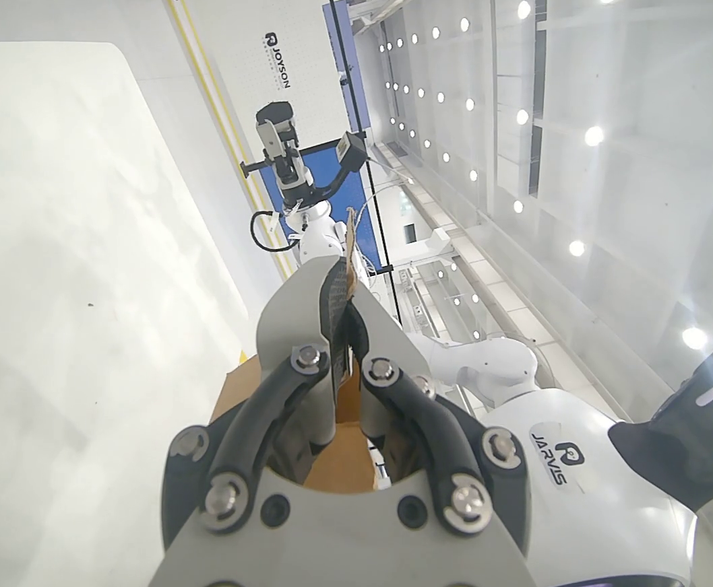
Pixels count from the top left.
From where the camera stands, is point (182, 458) or point (316, 266) closer?
a. point (182, 458) b. point (316, 266)
Answer: a. point (182, 458)
How much distance separates the camera from point (525, 309)?
a. 9.52 m b. 5.64 m
Answer: b. 5.64 m
Give me the depth of point (573, 215).
a. 4.39 m b. 2.50 m
Answer: a. 4.39 m
am i right that point (641, 233) is further from camera than point (533, 237)
a. Yes b. No
Answer: b. No
